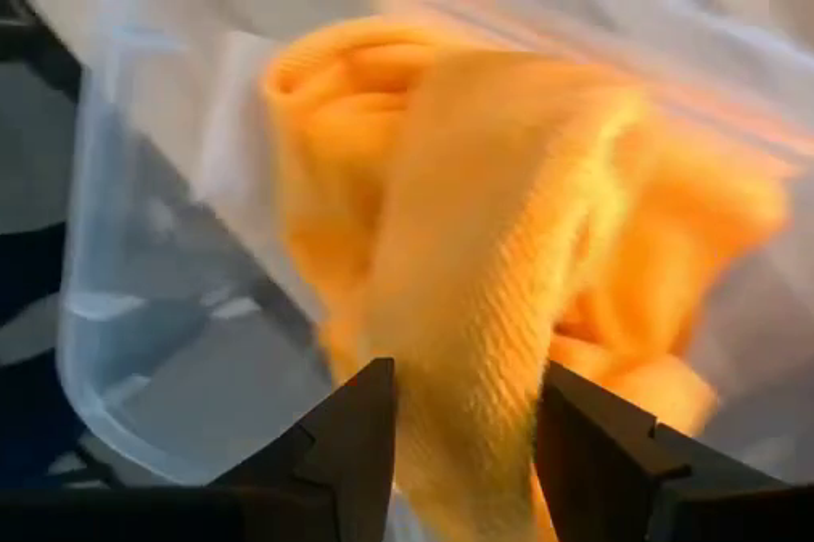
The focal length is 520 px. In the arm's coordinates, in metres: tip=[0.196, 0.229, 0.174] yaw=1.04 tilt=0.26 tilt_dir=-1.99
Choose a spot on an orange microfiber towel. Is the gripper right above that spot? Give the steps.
Orange microfiber towel: pixel (522, 222)
Where the gripper would land: (467, 380)
Offset right in the picture ~ 0.008 m
Offset up in the picture ~ 0.032 m
Picture right, in the arm's axes = (cos(yaw), sin(yaw)) = (cos(1.04), sin(1.04)) = (0.506, 0.862)
Picture up, in the arm's axes = (-sin(yaw), cos(yaw)) = (-0.862, 0.506)
Move = offset right * picture right + offset up * picture up = 0.008 * (0.506, 0.862) + 0.032 * (-0.862, 0.506) = (-0.024, 0.023) m
New position = tip + move = (0.196, 0.229) + (-0.024, 0.023) = (0.172, 0.252) m
Distance to move = sqrt((-0.024)**2 + 0.023**2) = 0.033 m
Lined up (within 0.02 m)? 0.033 >= 0.02, so no
